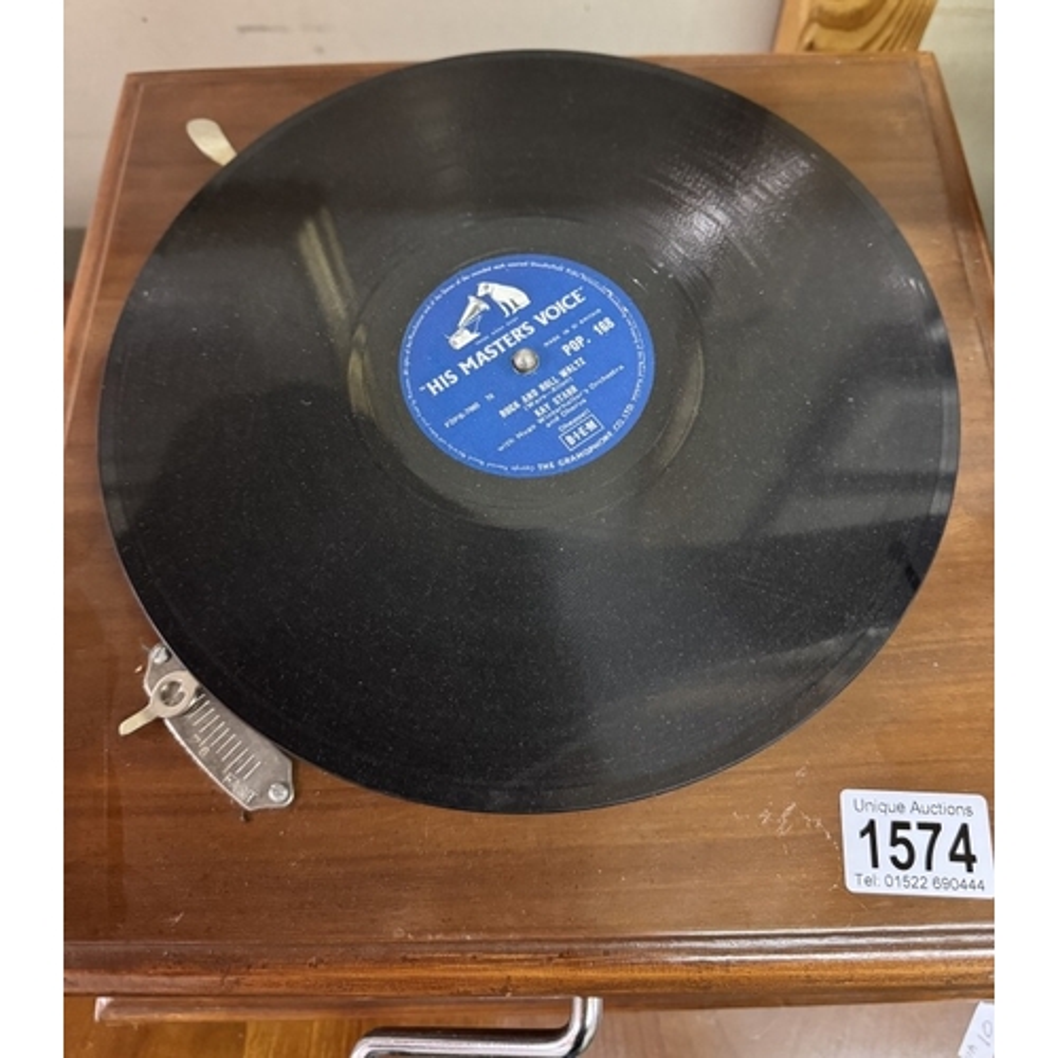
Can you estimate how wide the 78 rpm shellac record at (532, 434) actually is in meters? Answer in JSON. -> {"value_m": 0.253}
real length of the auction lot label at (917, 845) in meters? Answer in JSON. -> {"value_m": 0.040}
